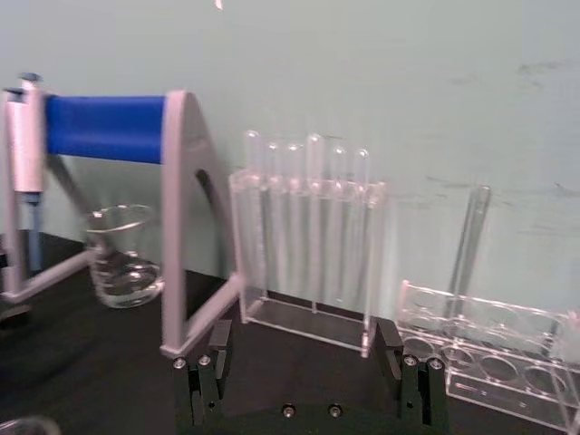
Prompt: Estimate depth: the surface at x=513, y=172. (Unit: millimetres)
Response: Roughly 324 mm

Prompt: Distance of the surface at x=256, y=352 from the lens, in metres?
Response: Roughly 0.392 m

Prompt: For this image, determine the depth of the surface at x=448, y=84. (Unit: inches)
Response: Roughly 12.6 in

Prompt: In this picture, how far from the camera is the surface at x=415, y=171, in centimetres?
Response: Roughly 36.2 cm

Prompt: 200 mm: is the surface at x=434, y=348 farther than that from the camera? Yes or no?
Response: Yes

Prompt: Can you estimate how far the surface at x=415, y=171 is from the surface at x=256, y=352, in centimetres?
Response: Roughly 25.7 cm

